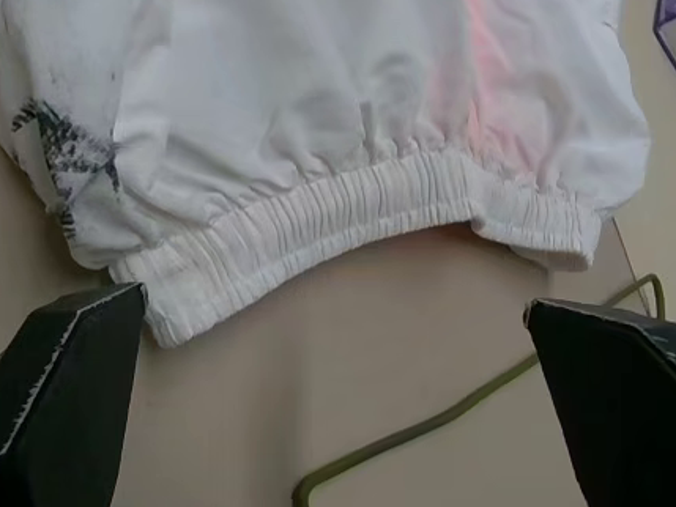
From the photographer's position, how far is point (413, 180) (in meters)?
0.205

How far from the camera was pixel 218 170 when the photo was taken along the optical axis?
0.515ft

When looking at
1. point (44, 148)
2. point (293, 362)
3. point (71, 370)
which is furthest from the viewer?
point (293, 362)

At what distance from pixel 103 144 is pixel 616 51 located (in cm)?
27.6

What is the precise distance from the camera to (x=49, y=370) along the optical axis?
63 millimetres

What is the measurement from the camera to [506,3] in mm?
274

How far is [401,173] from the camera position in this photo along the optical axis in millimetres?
202

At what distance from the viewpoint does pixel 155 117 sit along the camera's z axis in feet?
0.479

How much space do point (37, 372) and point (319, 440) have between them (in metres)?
0.125

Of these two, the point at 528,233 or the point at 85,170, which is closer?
the point at 85,170

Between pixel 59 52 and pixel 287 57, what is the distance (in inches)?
2.77

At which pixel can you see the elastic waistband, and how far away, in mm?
(353, 210), 189 mm

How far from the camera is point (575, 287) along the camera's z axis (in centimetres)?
31.2

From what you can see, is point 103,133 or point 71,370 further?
point 103,133

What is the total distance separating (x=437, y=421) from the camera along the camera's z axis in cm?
21.3

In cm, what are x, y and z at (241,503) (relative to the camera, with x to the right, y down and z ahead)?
(-2.4, 6.3, 15.6)

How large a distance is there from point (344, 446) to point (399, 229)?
70 mm

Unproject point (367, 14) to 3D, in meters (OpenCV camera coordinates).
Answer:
(0.009, -0.076, 0.203)
